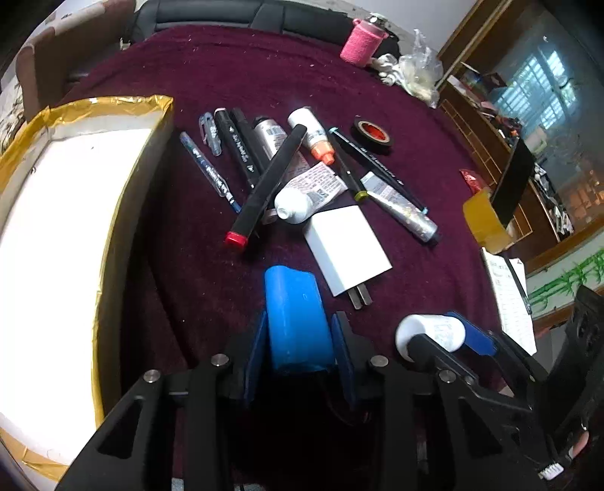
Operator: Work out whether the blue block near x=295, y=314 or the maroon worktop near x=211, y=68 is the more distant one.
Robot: It would be the maroon worktop.
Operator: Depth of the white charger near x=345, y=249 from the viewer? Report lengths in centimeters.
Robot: Roughly 14.5 centimeters.
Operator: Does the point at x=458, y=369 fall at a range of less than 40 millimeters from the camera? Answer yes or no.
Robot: no
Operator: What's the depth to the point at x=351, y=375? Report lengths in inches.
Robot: It's 2.9 inches away.
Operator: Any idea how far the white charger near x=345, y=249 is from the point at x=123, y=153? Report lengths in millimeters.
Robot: I'd say 197 millimeters.
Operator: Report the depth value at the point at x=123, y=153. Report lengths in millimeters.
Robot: Somewhere near 140 millimeters.
